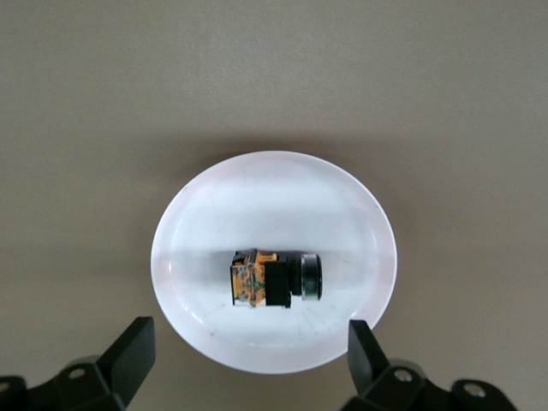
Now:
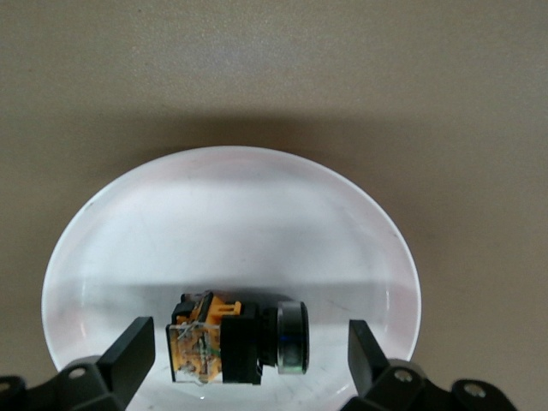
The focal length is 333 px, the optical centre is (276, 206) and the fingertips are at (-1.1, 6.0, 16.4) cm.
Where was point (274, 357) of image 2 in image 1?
[299, 289]
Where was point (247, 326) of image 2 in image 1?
[281, 267]
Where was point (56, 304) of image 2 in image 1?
[158, 255]
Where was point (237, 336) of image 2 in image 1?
[275, 273]
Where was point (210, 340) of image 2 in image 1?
[258, 275]
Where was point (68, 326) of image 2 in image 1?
[163, 270]
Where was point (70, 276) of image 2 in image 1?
[165, 237]
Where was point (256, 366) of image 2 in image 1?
[287, 293]
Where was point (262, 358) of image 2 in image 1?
[291, 288]
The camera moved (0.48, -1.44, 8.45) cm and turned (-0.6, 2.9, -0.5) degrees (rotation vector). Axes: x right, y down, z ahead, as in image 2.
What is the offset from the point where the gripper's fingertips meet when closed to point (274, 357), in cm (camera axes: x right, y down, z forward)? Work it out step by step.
Same point in image 1: (299, 289)
Lens distortion: small
With the camera's turn undone = (299, 289) rotated by (0.6, -2.9, 0.5) degrees = (281, 285)
Disparity in y = 285 - 357 = -72 px
Pixels from centre = 285 - 206 = 79 px
Depth = (focal length * move down - pixels from centre * move ahead) / disparity = (333 * (-1.44) - 79 * 8.45) / (-72) = (-479.52 - 667.55) / (-72) = -1147.07 / (-72) = 15.9 cm
Right of the camera = (x - centre x) * depth / focal length = (274 - 276) * 15.9 / 333 = -0.1 cm
Down from the camera = (y - centre y) * depth / focal length = (357 - 206) * 15.9 / 333 = 7.2 cm
From the fingertips = (right, down, depth) - fingertips = (-0.1, 7.2, 15.9) - (-1.1, 6.0, 16.4) = (1.0, 1.2, -0.5) cm
Between the fingers? maybe
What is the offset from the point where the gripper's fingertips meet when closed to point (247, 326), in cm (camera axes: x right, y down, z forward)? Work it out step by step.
Same point in image 1: (281, 267)
Lens distortion: small
With the camera's turn undone = (281, 267) rotated by (0.6, -2.9, 0.5) degrees = (264, 263)
Disparity in y = 263 - 326 = -63 px
Pixels from centre = 263 - 206 = 57 px
Depth = (focal length * move down - pixels from centre * move ahead) / disparity = (333 * (-1.44) - 57 * 8.45) / (-63) = (-479.52 - 481.65) / (-63) = -961.17 / (-63) = 15.3 cm
Right of the camera = (x - centre x) * depth / focal length = (247 - 276) * 15.3 / 333 = -1.3 cm
Down from the camera = (y - centre y) * depth / focal length = (326 - 206) * 15.3 / 333 = 5.5 cm
From the fingertips = (right, down, depth) - fingertips = (-1.3, 5.5, 15.3) - (-1.1, 6.0, 16.4) = (-0.2, -0.5, -1.1) cm
Between the fingers? yes
